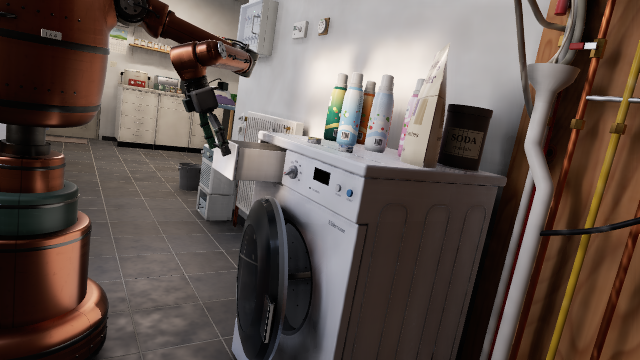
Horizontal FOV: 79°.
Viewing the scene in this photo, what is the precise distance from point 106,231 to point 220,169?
66.32 inches

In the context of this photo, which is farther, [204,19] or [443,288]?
[204,19]

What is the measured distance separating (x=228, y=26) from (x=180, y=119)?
73.14 inches

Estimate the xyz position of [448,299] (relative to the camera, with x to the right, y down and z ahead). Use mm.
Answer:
(375, 349, 1138)

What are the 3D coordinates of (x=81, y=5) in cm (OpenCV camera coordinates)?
(-64.1, -46.9, 104.7)

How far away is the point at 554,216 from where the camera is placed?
40.45 inches

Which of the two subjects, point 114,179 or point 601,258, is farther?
point 114,179

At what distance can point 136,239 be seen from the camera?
242.0 cm

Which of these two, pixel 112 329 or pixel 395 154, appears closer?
pixel 395 154

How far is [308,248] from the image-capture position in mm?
1058

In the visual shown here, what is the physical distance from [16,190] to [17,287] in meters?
0.278

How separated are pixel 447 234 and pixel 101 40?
1.134 m

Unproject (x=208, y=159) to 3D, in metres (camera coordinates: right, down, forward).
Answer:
(-0.856, -0.157, 2.990)

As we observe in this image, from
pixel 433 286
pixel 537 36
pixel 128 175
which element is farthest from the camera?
pixel 128 175

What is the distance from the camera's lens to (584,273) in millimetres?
1020

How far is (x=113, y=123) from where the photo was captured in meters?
5.954

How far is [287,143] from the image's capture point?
1.162 metres

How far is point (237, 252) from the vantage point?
248.3cm

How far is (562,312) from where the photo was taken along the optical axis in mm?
996

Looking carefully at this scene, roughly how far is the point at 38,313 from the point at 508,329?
1.348 m

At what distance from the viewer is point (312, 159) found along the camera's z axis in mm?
1050

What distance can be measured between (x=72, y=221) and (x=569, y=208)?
1.493 meters

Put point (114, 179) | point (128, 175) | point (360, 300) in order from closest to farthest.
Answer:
point (360, 300) < point (114, 179) < point (128, 175)
